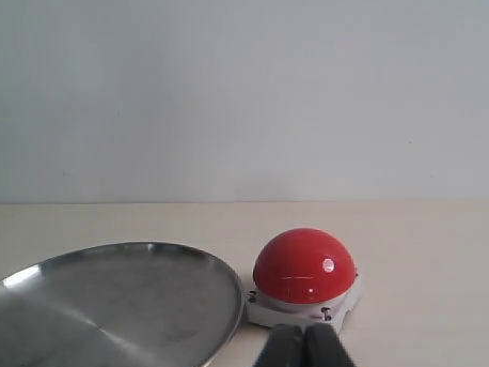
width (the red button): 9 centimetres
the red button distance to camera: 45 centimetres
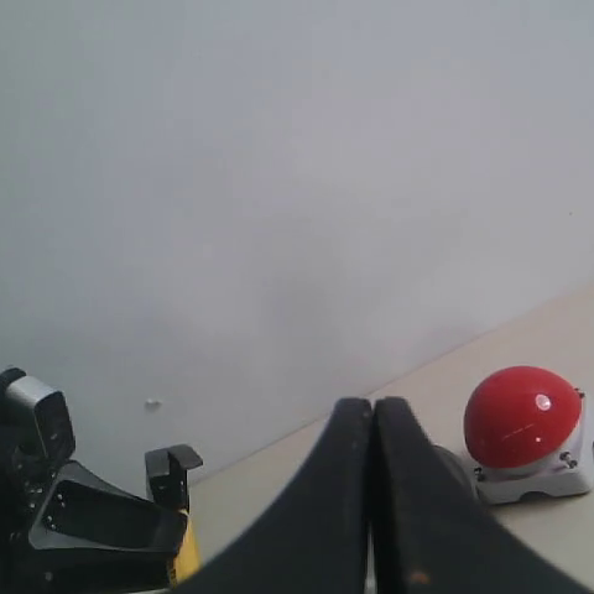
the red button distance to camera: 45 centimetres
